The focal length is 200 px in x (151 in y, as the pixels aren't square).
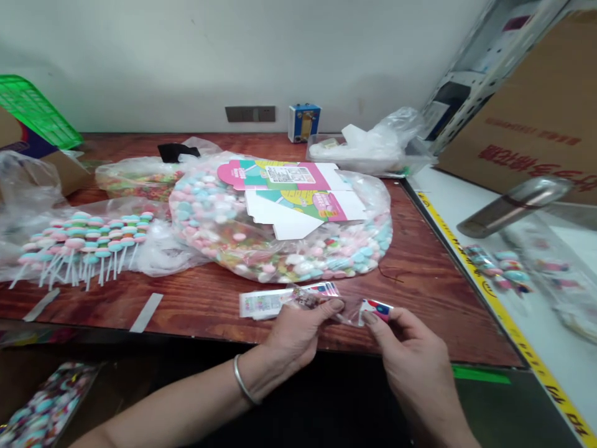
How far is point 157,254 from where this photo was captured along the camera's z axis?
38.9 centimetres

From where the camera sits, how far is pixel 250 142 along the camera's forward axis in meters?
0.950

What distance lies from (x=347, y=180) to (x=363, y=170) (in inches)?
7.19

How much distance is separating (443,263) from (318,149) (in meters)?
0.536

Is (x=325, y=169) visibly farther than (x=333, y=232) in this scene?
Yes

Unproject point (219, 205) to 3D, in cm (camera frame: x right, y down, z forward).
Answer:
(-16.9, -5.2, 40.0)

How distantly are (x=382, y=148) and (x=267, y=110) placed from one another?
676 mm

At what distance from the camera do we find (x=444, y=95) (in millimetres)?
944

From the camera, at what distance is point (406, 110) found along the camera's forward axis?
2.086ft

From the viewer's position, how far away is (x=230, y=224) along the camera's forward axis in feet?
1.305

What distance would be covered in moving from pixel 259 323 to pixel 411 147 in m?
0.860

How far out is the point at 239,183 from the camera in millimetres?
418

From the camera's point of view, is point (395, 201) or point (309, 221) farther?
point (395, 201)

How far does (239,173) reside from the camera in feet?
1.446

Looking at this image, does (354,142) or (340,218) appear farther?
(354,142)

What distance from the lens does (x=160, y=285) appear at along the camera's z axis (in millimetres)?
376

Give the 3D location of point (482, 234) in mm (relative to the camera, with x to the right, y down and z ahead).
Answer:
(439, 32, 544)

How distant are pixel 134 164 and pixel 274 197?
1.418 feet

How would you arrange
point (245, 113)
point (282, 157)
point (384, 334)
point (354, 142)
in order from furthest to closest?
point (245, 113) > point (282, 157) > point (354, 142) > point (384, 334)

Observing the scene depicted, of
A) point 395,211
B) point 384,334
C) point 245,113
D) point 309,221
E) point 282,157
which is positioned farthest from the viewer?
point 245,113

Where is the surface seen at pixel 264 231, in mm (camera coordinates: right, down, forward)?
(-71, 21, 403)

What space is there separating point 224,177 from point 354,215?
1.033 ft

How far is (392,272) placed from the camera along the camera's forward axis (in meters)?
0.448
